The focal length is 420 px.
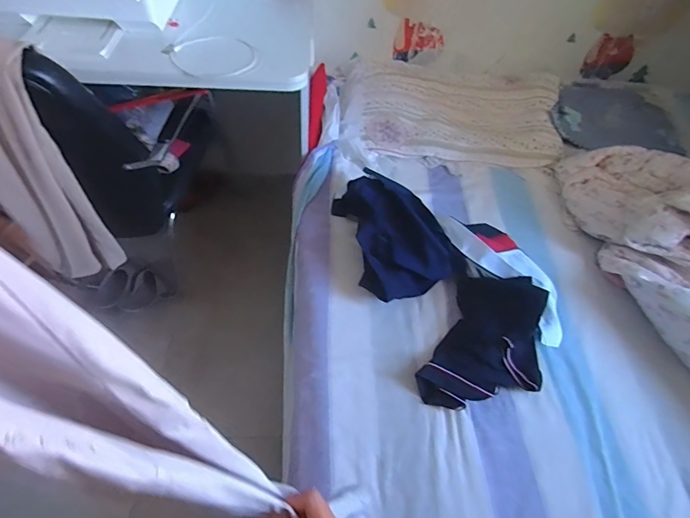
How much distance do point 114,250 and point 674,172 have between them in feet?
4.964

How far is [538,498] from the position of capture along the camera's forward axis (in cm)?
77.9

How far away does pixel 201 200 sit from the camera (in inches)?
61.23

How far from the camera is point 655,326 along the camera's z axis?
0.943 meters

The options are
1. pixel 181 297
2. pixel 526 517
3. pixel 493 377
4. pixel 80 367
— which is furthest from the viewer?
pixel 181 297

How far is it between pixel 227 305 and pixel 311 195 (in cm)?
51.5

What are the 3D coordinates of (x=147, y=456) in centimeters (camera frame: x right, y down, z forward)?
(-12.5, 12.5, 26.3)

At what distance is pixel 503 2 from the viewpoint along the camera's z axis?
1341mm

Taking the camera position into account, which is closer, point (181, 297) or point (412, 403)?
point (412, 403)

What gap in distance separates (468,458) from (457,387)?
5.21 inches

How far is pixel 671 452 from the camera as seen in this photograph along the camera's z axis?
827mm

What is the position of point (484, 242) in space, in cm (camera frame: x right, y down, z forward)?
(34.0, -3.9, 101.3)

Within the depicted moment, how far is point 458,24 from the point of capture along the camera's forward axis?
1382 millimetres

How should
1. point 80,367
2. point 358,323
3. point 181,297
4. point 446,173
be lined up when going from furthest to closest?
point 181,297 → point 446,173 → point 358,323 → point 80,367

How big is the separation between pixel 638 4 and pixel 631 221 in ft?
2.521

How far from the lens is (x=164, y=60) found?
102.7 centimetres

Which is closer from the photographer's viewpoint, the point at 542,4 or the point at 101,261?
the point at 101,261

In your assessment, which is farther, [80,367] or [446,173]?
[446,173]

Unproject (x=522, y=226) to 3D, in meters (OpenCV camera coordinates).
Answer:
(0.510, -0.093, 1.192)

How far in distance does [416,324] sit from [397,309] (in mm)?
56

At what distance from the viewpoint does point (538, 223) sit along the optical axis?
118.6 centimetres

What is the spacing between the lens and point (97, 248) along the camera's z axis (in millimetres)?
1070

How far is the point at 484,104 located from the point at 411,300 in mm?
776
